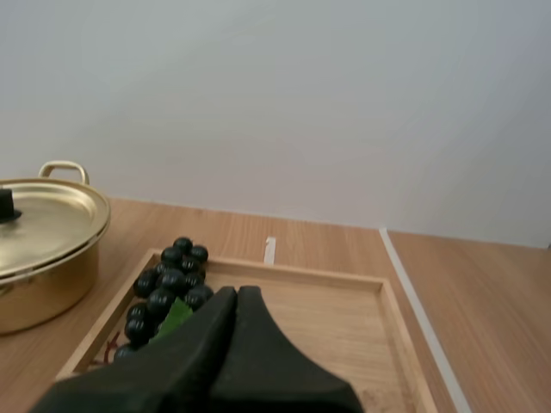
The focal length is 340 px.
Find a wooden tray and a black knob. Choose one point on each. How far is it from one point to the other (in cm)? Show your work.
Wooden tray: at (343, 320), depth: about 31.6 cm
Black knob: at (9, 214), depth: about 28.3 cm
Difference in the image plane: about 30.9 cm
Depth difference = 31.6 - 28.3 = 3.3 cm
Total distance = sqrt(difference in the image plane^2 + depth difference^2) = sqrt(30.9^2 + 3.3^2) = 31.1 cm
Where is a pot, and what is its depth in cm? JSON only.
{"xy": [54, 219], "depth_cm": 30.0}
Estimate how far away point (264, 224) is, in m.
0.480
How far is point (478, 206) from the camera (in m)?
0.480
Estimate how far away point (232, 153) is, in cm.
46.2
